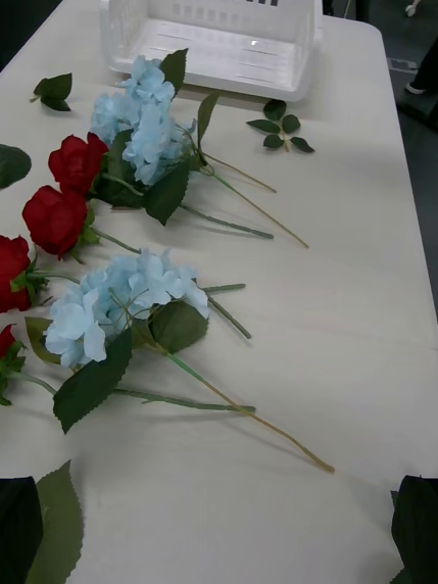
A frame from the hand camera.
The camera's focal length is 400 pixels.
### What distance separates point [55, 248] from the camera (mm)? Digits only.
473

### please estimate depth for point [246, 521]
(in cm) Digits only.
36.1

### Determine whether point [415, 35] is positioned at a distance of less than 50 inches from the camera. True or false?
False

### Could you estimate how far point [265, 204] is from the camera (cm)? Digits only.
58.6

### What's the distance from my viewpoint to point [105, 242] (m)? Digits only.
0.519

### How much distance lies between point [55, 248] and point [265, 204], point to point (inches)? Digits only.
11.6

